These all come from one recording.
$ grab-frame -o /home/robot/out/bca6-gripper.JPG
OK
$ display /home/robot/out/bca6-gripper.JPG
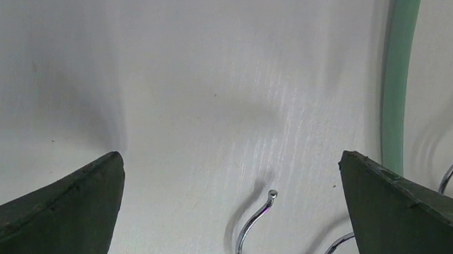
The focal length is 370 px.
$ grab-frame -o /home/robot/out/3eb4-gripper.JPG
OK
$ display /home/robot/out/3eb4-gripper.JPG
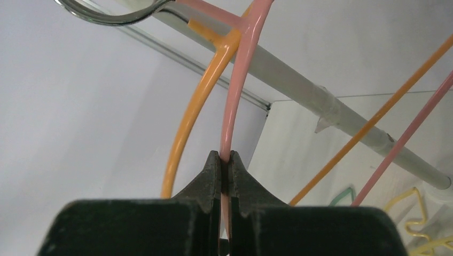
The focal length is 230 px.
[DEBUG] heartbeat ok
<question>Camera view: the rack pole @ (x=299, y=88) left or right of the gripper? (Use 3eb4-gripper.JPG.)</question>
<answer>For the rack pole @ (x=299, y=88), it's right.</answer>
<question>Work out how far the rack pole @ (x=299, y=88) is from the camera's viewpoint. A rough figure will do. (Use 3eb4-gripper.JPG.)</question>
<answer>175 millimetres or so.</answer>
